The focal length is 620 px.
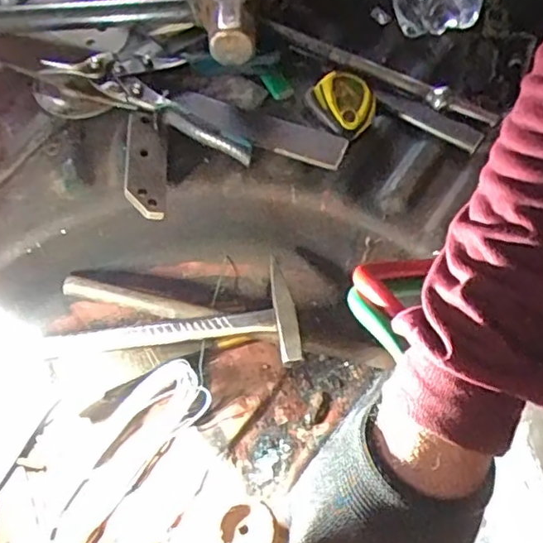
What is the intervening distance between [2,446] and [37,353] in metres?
0.101

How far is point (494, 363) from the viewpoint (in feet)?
0.885

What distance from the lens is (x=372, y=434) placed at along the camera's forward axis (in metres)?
0.310

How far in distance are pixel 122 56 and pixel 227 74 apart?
0.109 m

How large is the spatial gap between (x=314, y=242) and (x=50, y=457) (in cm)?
36.0

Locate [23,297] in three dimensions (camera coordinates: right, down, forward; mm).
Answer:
(-263, 28, 653)

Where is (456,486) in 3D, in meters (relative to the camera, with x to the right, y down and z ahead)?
(0.086, 0.100, 0.283)

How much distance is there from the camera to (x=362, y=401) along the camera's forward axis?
664 mm

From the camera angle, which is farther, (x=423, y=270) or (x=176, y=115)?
(x=176, y=115)

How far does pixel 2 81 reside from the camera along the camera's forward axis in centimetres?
67.7

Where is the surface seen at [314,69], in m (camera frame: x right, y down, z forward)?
(0.046, -0.218, 0.684)

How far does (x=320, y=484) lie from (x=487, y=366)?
0.110 metres

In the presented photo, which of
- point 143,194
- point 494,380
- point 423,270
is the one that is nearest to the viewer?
point 494,380

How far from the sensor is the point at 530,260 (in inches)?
11.04

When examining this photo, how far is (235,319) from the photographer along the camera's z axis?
2.095 feet

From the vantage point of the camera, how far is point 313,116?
0.621 metres

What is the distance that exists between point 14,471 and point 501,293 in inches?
20.93

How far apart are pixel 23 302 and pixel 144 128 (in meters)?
0.226

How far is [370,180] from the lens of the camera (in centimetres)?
63.2

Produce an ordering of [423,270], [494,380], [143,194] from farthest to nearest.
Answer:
[143,194] → [423,270] → [494,380]

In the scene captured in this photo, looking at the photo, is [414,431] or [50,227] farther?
[50,227]

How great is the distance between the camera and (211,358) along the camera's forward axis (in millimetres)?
675
